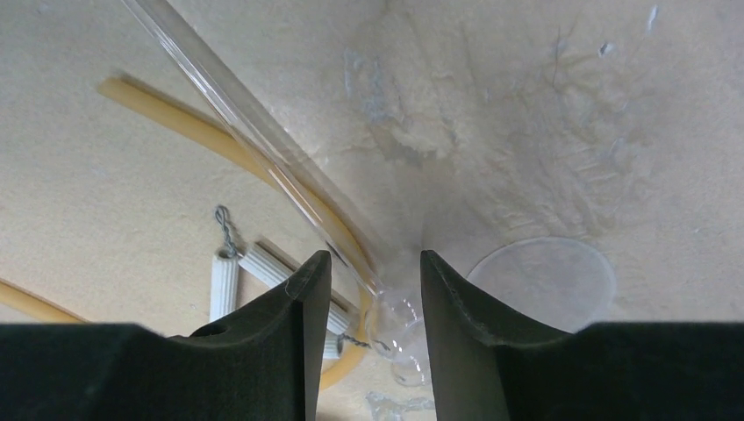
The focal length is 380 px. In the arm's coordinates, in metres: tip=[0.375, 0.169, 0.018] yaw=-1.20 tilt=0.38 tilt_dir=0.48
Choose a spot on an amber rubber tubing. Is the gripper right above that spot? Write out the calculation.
Amber rubber tubing: pixel (119, 91)
Going straight down, the gripper lands at: (375, 246)
Error right in the image: about -0.087 m
Error up in the image: about 0.062 m
Image right, in the arm's axes = (cos(yaw), sin(yaw)) = (cos(-1.20), sin(-1.20)) = (0.362, -0.932)
Image up, in the arm's axes = (-sin(yaw), cos(yaw)) = (0.932, 0.362)
Move = error right * image right + error up * image up = -0.087 * (0.362, -0.932) + 0.062 * (0.932, 0.362) = (0.026, 0.104) m
New position = tip + move = (0.375, 0.169) + (0.026, 0.104) = (0.401, 0.273) m
Length of the move = sqrt(0.026^2 + 0.104^2) = 0.107 m
Lined up (within 0.02 m)? 0.107 >= 0.02, so no
